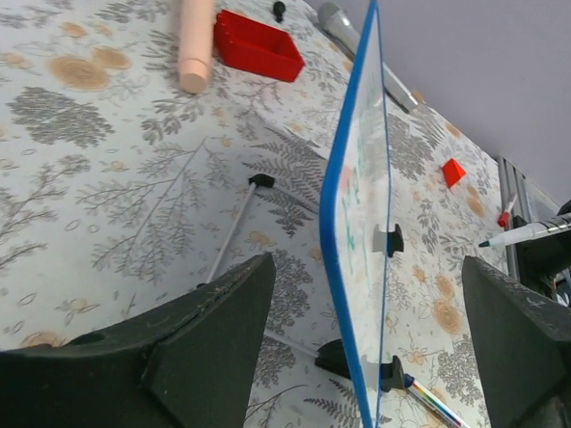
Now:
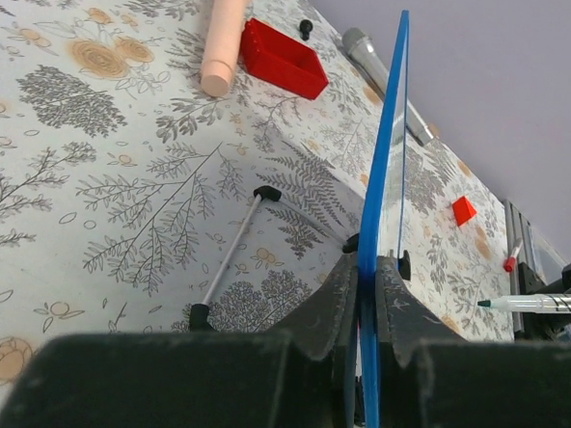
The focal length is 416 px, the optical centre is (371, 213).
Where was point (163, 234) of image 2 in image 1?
[161, 229]
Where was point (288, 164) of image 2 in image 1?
[273, 149]
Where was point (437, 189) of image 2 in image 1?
[425, 154]
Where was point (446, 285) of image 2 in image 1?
[438, 246]
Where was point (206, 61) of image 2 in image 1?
[182, 59]
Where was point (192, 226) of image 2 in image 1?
[186, 218]
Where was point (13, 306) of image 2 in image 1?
[37, 306]
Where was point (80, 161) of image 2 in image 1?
[76, 172]
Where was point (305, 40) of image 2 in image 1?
[279, 21]
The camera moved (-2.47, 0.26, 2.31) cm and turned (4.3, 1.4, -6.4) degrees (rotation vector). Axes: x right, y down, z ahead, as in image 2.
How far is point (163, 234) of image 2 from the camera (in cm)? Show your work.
Match in image 1: (161, 229)
Lens distortion: small
Without the rotation = (161, 229) rotated by (-4.3, -1.4, 6.4) degrees = (145, 236)
Parallax in x = 145 - 163 = -18 px
Pixels from centre = 145 - 371 = -226 px
Depth = (focal length × move right - pixels from centre × move ahead) / parallax = (416 × (-2.47) - (-226) × 2.31) / (-18) = (-1027.52 - (-522.06)) / (-18) = -505.46 / (-18) = 28.1 cm
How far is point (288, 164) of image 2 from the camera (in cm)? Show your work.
Match in image 1: (273, 149)
Lens distortion: small
Without the rotation = (273, 149) rotated by (-4.3, -1.4, 6.4) degrees = (269, 169)
Parallax in x = 269 - 288 = -19 px
Pixels from centre = 269 - 371 = -102 px
Depth = (focal length × move right - pixels from centre × move ahead) / parallax = (416 × (-2.47) - (-102) × 2.31) / (-19) = (-1027.52 - (-235.62)) / (-19) = -791.9 / (-19) = 41.7 cm
